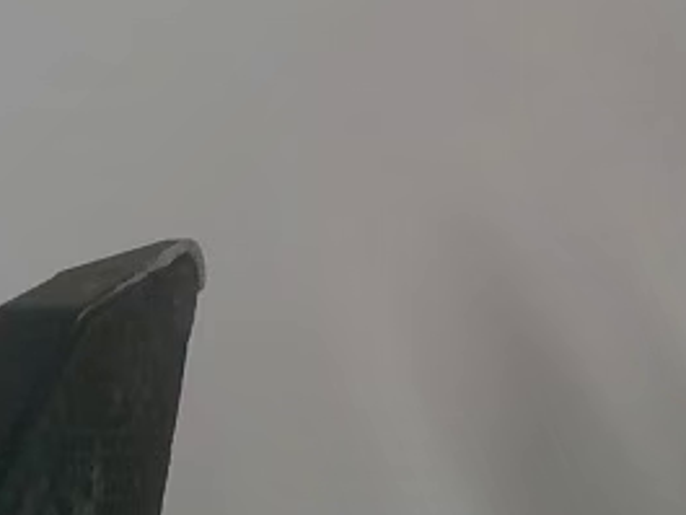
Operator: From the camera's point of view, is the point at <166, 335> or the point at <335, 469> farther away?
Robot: Farther: the point at <335, 469>
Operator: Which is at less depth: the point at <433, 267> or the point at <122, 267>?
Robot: The point at <122, 267>, it seems.
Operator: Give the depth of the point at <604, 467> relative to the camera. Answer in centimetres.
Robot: Estimated at 15.2 centimeters.
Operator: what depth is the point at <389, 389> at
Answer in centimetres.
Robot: Looks like 16.8 centimeters.
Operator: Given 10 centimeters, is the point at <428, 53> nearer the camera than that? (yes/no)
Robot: no
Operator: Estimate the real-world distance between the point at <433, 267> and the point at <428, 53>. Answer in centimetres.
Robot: Roughly 4.2 centimeters in a straight line.
